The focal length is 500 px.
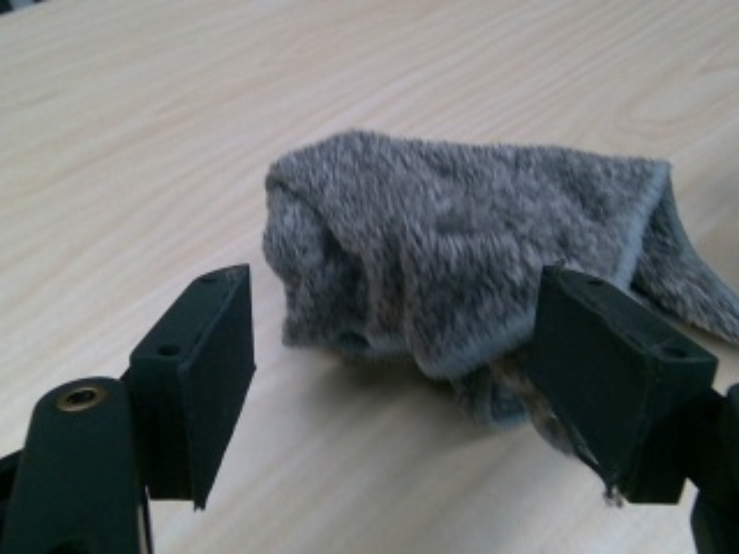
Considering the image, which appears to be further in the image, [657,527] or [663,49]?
[663,49]

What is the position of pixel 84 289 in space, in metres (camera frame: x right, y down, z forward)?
(-0.125, 0.006, 0.215)

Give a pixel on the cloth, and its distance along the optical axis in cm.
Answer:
(463, 243), 14.7 cm

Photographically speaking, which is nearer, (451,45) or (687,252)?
(687,252)

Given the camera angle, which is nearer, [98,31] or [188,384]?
[188,384]

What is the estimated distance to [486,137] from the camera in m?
0.273

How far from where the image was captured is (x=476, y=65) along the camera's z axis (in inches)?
12.24

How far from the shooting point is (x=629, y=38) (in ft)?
1.084

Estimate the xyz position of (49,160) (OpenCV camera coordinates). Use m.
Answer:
(-0.171, -0.062, 0.260)

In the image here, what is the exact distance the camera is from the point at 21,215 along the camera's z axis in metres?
0.237

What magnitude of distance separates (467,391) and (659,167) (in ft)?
0.323

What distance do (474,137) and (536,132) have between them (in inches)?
1.37

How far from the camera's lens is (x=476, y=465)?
177mm

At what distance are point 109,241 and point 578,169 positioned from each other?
0.201 meters

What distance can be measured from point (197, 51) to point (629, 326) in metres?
0.321

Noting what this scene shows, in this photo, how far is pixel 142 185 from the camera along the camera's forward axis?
0.250 m

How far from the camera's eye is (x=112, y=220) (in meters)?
0.236

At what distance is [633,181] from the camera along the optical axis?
16.7cm
